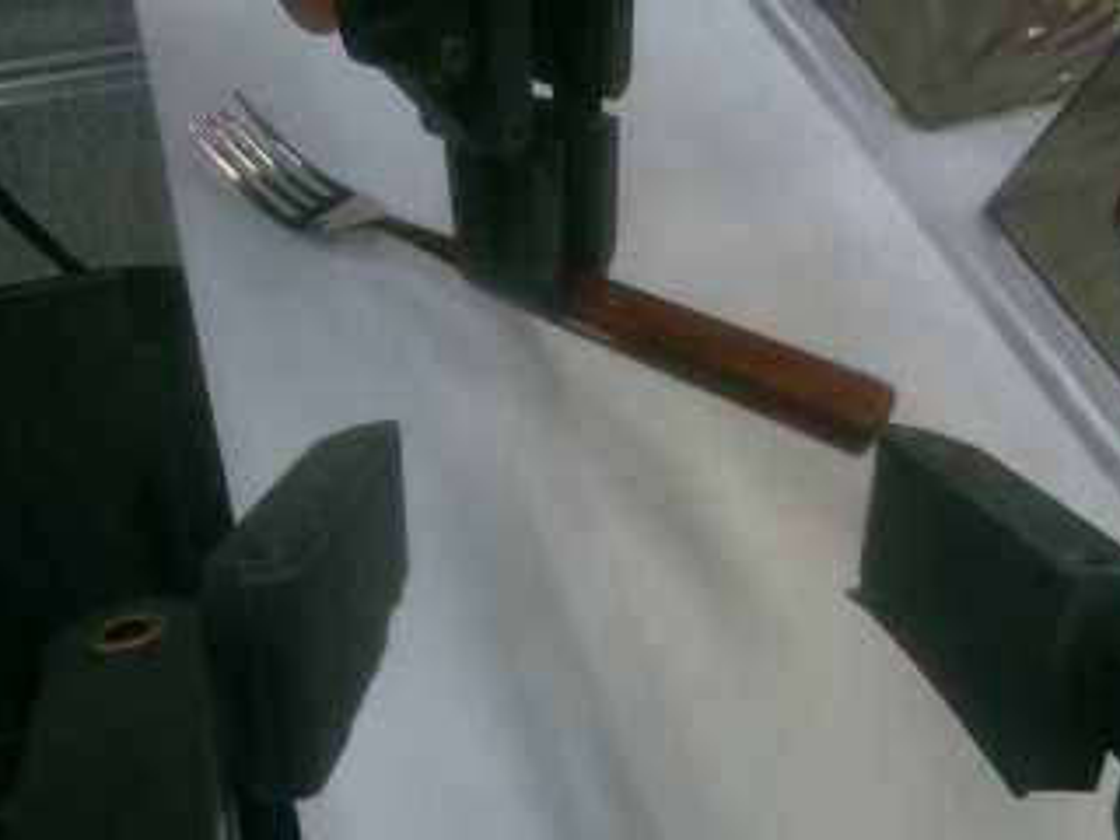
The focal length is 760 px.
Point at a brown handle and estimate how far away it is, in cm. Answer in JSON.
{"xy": [799, 390], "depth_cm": 15.1}
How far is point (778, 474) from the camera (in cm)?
19.7
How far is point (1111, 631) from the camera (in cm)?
6.7
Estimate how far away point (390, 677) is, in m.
0.162
